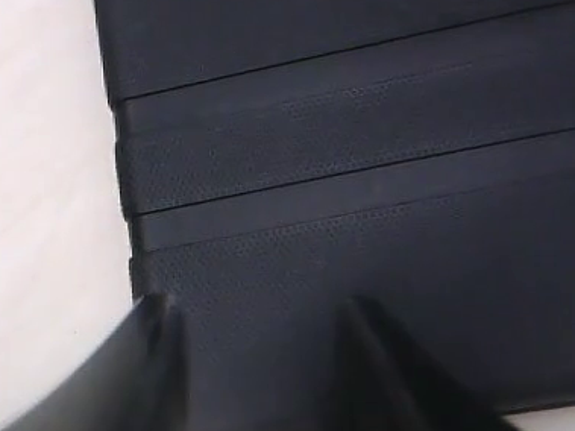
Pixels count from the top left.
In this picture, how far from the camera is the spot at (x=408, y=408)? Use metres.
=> 0.082 m
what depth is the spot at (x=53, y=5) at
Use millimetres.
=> 312 mm
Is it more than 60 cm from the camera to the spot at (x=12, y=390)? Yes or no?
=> no
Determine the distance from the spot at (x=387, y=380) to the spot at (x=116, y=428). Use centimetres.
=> 3.2 cm
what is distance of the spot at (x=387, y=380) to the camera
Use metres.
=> 0.089 m
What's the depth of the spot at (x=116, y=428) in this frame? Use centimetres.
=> 7.6 cm
